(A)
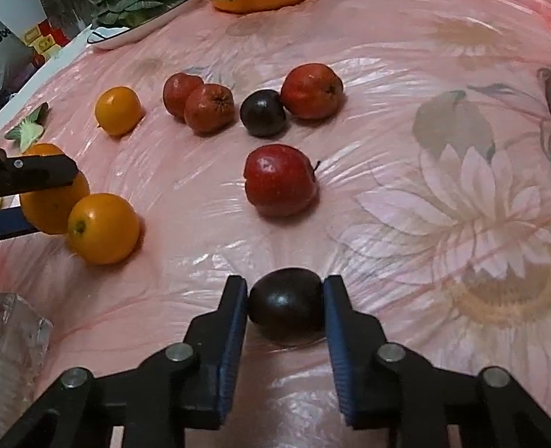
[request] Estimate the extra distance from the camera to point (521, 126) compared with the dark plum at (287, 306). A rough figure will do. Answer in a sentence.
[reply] The extra depth of point (521, 126) over the dark plum at (287, 306) is 4 cm.
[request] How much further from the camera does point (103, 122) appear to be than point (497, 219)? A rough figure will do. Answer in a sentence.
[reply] From the camera, point (103, 122) is more distant than point (497, 219) by 11 cm.
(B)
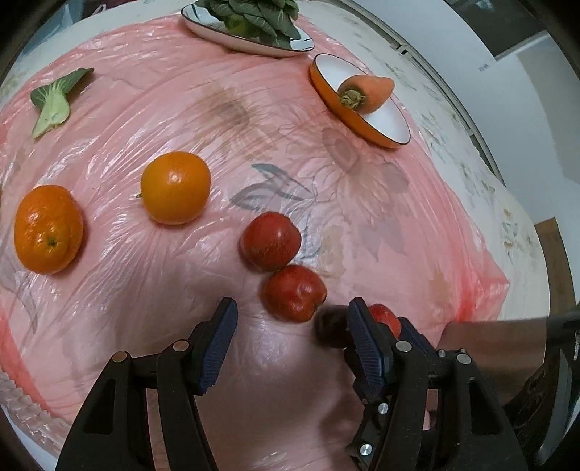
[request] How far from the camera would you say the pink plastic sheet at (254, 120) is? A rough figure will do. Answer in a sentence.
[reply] In camera coordinates, the pink plastic sheet at (254, 120) has a depth of 14 cm.
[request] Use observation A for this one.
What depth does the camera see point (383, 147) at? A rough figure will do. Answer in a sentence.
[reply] Seen from the camera, point (383, 147) lies at a depth of 17 cm.
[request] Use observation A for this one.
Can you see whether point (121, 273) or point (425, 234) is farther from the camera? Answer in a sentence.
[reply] Looking at point (121, 273) and point (425, 234), the one further back is point (121, 273).
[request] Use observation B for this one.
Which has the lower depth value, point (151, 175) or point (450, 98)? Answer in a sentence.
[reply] Comparing point (151, 175) and point (450, 98), the smaller distance from the camera belongs to point (151, 175).
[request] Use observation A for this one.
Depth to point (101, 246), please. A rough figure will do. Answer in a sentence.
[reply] Looking through the camera, point (101, 246) is about 17 cm away.
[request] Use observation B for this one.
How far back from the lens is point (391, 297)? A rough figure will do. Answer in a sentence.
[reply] The depth of point (391, 297) is 17 cm.
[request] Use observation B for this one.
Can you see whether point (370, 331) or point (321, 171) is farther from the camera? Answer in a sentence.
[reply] Between point (370, 331) and point (321, 171), the more distant from the lens is point (321, 171).
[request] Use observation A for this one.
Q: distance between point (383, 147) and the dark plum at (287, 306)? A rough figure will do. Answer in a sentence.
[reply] Taking depth into account, point (383, 147) and the dark plum at (287, 306) are 10 cm apart.
